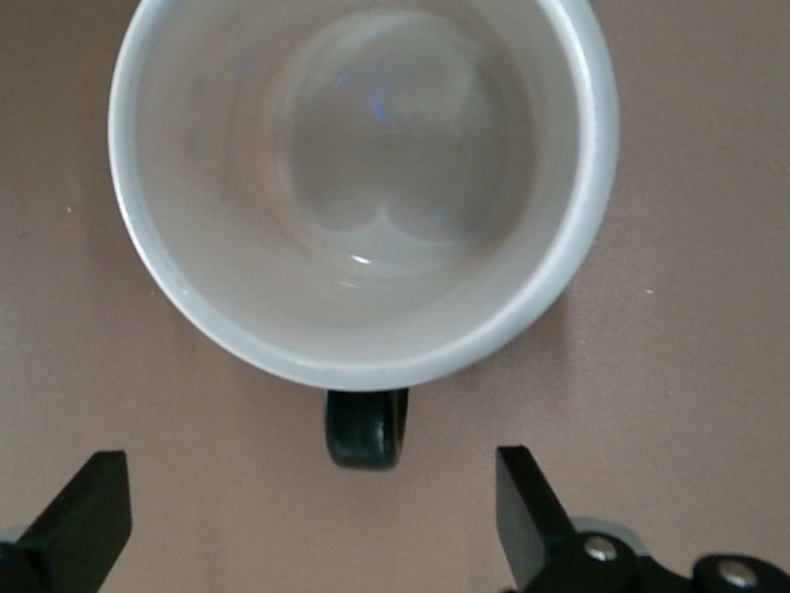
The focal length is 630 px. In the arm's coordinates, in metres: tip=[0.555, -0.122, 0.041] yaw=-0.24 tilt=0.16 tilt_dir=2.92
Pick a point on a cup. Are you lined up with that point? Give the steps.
Cup: at (363, 110)
Where the gripper would land: (343, 390)
Gap right in the picture ~ 0.007 m
Gap up in the picture ~ 0.092 m
Picture right, in the arm's axes = (cos(yaw), sin(yaw)) = (cos(-0.24), sin(-0.24)) = (0.971, -0.238)
Picture up, in the arm's axes = (-sin(yaw), cos(yaw)) = (0.238, 0.971)
Move = gap right * picture right + gap up * picture up = 0.007 * (0.971, -0.238) + 0.092 * (0.238, 0.971) = (0.029, 0.088) m
Target = tip + move = (0.555, -0.122) + (0.029, 0.088) = (0.584, -0.034) m
Length of the move = sqrt(0.029**2 + 0.088**2) = 0.093 m
Lined up (within 0.02 m)? 0.093 >= 0.02, so no
